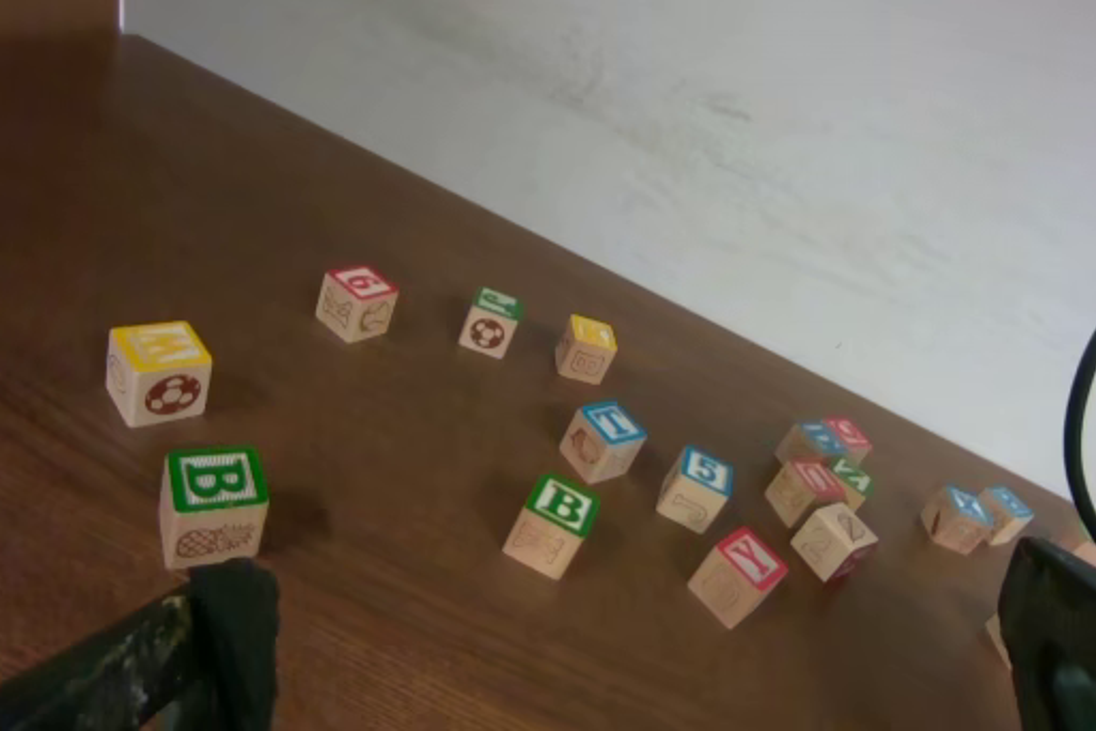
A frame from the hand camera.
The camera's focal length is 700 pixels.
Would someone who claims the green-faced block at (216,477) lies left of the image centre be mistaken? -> no
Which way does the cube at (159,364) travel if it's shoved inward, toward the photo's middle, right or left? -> right
